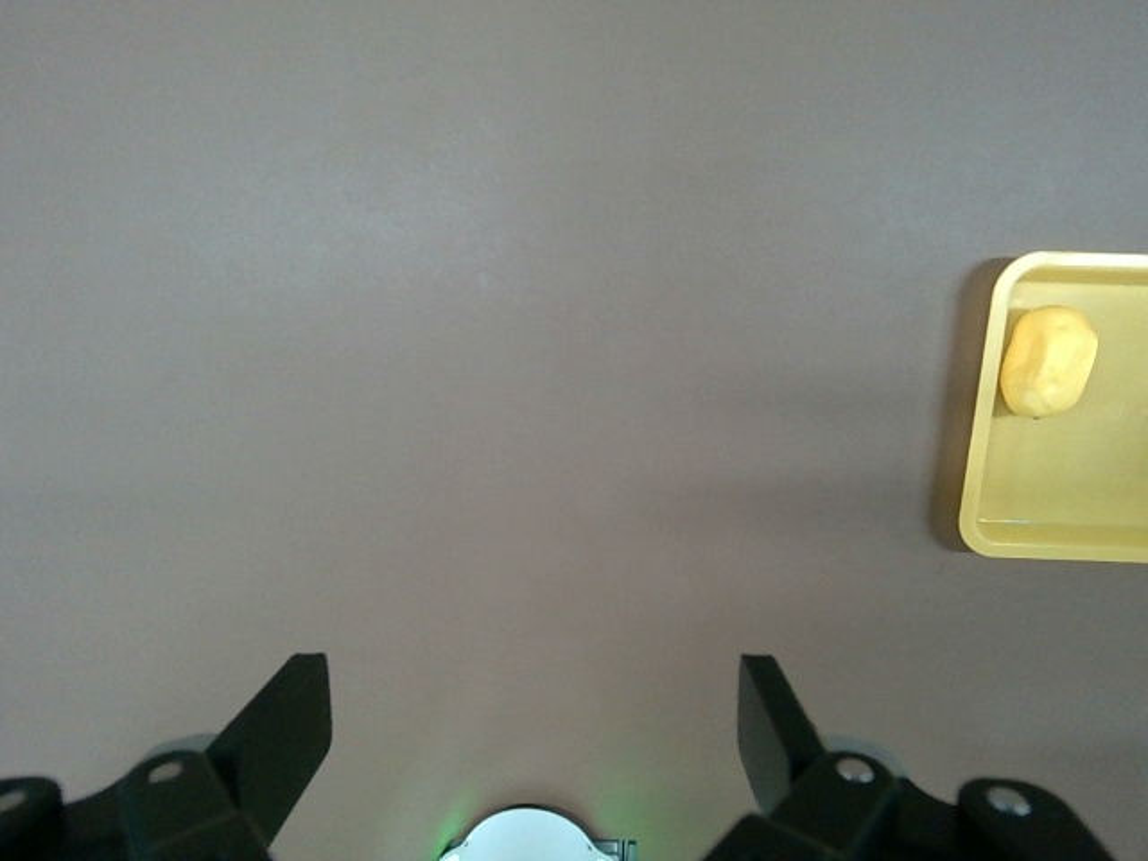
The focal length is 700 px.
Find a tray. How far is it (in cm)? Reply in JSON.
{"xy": [1078, 494], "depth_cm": 62.2}
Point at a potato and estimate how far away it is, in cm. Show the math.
Pixel: (1048, 359)
Edge pixels: (1030, 416), (1066, 307)
Size in pixels = sqrt((1066 - 1030)**2 + (416 - 307)**2) = 115 px
Real size ~ 9.2 cm
Distance = focal length * real size / size in pixels = 700 * 9.2 / 115 = 56.0 cm
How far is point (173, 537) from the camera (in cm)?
65.8
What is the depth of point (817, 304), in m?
0.595
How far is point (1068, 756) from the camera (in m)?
0.668
